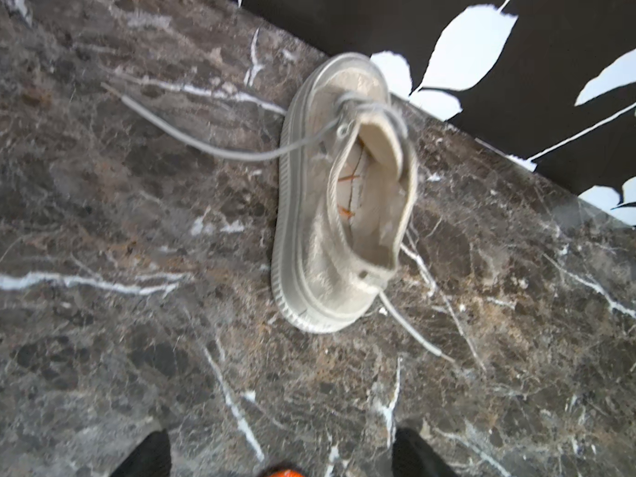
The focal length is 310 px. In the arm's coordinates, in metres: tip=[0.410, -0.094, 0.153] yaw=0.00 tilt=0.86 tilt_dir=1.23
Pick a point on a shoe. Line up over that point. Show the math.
Shoe: at (337, 167)
Going straight down, the gripper lands at: (204, 409)
Offset right in the picture ≈ 0.061 m
Offset up in the picture ≈ 0.141 m
Picture right, in the arm's axes = (cos(yaw), sin(yaw)) = (cos(0.00), sin(0.00)) = (1.000, 0.000)
Picture up, in the arm's axes = (-sin(yaw), cos(yaw)) = (0.000, 1.000)
Move = offset right × picture right + offset up × picture up = 0.061 × (1.000, 0.000) + 0.141 × (0.000, 1.000) = (0.061, 0.141) m
Goal = tip + move = (0.410, -0.094) + (0.061, 0.141) = (0.471, 0.047) m
Length of the move = √(0.061² + 0.141²) = 0.154 m
Lined up already (within 0.02 m)? 0.154 ≥ 0.02, so no
